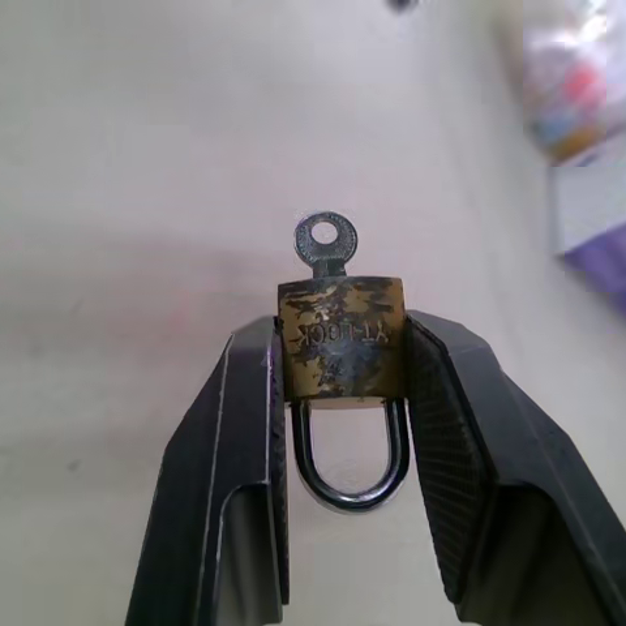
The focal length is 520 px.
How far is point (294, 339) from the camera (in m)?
0.093
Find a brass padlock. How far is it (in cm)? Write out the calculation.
Location: (343, 322)
Edge pixels: (338, 215), (347, 509)
Apparent size = √((347 − 338)² + (509 − 215)²) = 294 px
True size ≈ 5.5 cm
Depth = focal length × true size / apparent size = 520 × 5.5 / 294 = 9.7 cm
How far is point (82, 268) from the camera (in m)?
0.136
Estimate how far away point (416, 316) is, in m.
0.093
